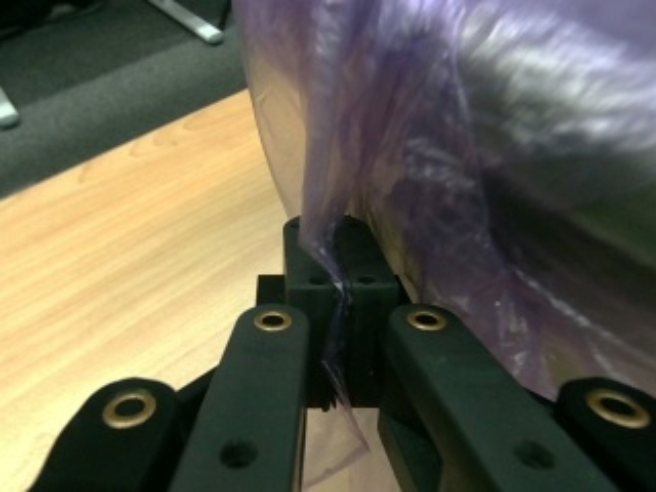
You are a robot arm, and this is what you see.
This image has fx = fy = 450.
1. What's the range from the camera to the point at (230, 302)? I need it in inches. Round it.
It's about 10 inches away.
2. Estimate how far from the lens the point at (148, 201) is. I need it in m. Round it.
Maybe 0.29 meters.
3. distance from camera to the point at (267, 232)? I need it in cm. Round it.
28 centimeters.
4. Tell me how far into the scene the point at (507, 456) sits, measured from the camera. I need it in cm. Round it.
Roughly 5 centimeters from the viewpoint.
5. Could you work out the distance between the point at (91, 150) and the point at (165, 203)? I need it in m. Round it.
Roughly 1.13 meters.
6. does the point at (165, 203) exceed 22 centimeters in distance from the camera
yes
